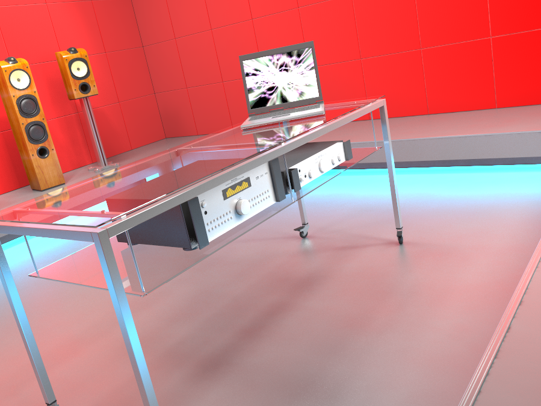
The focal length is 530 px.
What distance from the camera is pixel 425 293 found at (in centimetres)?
201

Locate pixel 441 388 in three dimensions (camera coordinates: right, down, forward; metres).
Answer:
(0.47, 0.51, 1.49)

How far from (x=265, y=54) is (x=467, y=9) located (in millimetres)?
2084

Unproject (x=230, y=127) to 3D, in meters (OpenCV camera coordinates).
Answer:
(-0.18, -0.33, 2.32)

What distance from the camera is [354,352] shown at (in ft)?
5.69

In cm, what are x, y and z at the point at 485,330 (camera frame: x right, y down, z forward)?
(69, 41, 171)

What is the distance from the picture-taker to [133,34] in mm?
5577

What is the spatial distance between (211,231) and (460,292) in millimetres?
1004

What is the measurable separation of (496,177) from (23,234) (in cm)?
267

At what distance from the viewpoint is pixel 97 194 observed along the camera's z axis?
149 centimetres

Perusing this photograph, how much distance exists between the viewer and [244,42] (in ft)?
16.1

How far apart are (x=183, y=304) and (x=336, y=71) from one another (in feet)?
9.20

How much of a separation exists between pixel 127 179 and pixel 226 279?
1.01 meters

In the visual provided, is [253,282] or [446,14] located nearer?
[253,282]

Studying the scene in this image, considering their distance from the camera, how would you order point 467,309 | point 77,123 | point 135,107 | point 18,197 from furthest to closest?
point 135,107, point 77,123, point 18,197, point 467,309

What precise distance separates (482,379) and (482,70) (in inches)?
126

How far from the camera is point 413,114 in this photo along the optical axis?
4218mm

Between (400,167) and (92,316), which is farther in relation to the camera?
(400,167)

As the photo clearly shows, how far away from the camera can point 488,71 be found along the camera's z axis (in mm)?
3794

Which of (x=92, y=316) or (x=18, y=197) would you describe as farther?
(x=18, y=197)

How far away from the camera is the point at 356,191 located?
3434 mm

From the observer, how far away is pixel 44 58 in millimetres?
4783

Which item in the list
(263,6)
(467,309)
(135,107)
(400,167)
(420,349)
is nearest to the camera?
(420,349)
